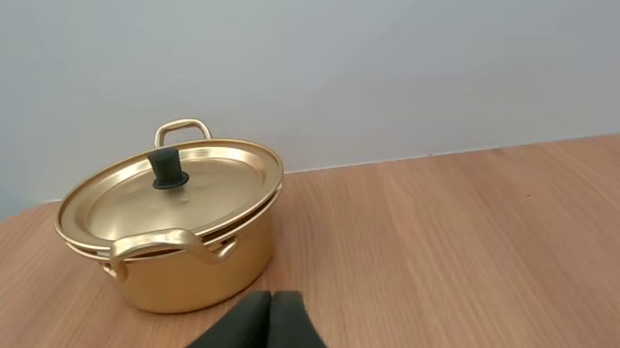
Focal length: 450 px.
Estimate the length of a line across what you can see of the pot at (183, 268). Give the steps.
True span ≈ 15.4 cm
Edges: (109, 274), (276, 155)
Span in pixels = sqrt((276 - 109)^2 + (274 - 155)^2) = 205 px
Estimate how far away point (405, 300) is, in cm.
31.2
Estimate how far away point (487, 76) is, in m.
0.459
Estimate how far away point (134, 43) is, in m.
0.427
